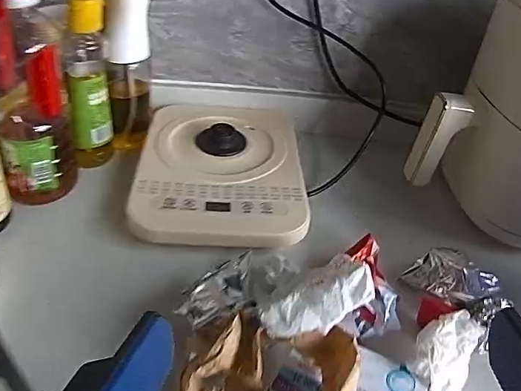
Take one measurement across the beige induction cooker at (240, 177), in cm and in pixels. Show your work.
Real size ~ 17.1 cm
Opposite edges: (133, 172), (304, 180)
Apparent size = sqrt((304 - 133)**2 + (180 - 172)**2) = 171 px
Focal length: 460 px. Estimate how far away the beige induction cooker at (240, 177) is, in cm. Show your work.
Depth = focal length * real size / apparent size = 460 * 17.1 / 171 = 46.0 cm
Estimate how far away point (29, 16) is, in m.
0.306
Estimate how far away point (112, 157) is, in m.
0.470
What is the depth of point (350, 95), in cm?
57.3
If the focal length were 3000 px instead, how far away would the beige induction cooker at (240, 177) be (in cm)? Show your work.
Depth = focal length * real size / apparent size = 3000 * 17.1 / 171 = 300.0 cm
